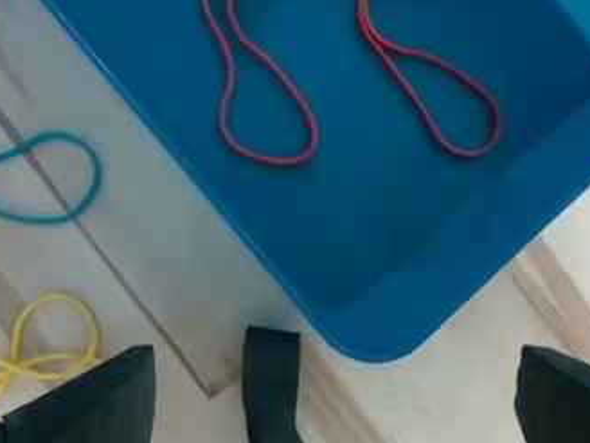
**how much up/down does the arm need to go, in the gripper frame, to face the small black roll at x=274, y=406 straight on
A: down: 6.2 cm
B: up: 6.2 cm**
A: down: 6.2 cm

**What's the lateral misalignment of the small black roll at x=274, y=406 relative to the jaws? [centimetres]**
Left: 1.8 cm.

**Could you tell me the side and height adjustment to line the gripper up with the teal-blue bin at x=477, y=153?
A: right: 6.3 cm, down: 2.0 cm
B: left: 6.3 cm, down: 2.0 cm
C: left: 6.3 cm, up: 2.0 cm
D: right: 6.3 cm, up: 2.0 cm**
D: right: 6.3 cm, up: 2.0 cm

